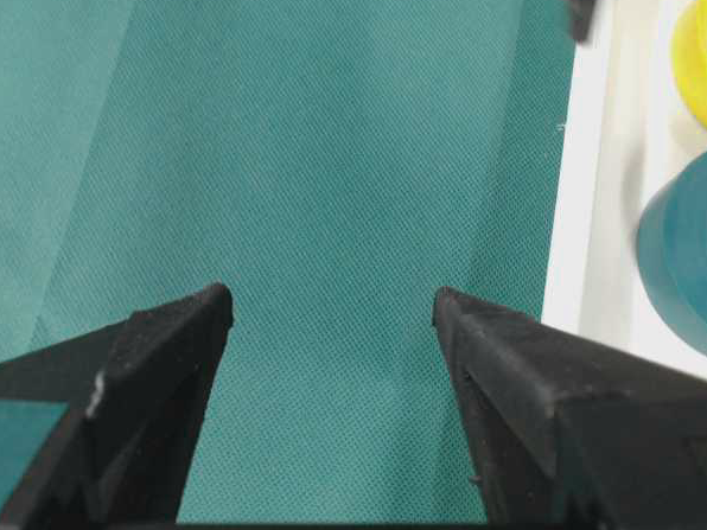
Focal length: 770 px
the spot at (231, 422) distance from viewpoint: 23 cm.
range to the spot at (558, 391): 10 cm.
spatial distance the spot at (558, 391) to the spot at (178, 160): 19 cm.
